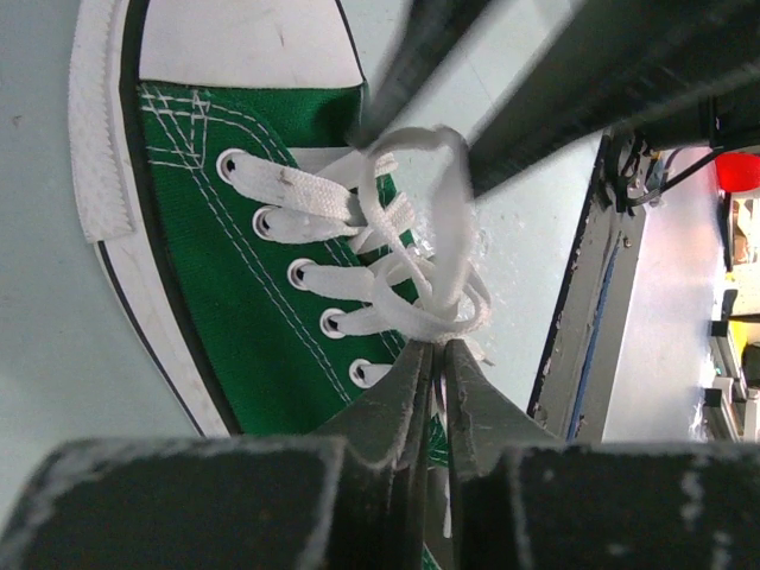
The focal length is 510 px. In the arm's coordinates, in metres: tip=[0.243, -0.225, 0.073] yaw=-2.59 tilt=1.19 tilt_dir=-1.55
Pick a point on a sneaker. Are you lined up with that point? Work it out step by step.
Sneaker: at (220, 83)
Where the gripper would land if it went straight down: (293, 339)
Offset right in the image ≈ -0.052 m
Offset up in the image ≈ 0.068 m
Image right, in the arm's axes = (cos(yaw), sin(yaw)) = (cos(-2.59), sin(-2.59)) = (-0.852, -0.524)
Image up, in the arm's axes = (-sin(yaw), cos(yaw)) = (0.524, -0.852)
Move = offset right · image right + offset up · image up = -0.052 · (-0.852, -0.524) + 0.068 · (0.524, -0.852) = (0.080, -0.031) m
New position = tip + move = (0.243, -0.225) + (0.080, -0.031) = (0.323, -0.256) m
Length of the move = √(0.080² + (-0.031)²) = 0.086 m
Lined up (within 0.02 m)? 0.086 ≥ 0.02, so no
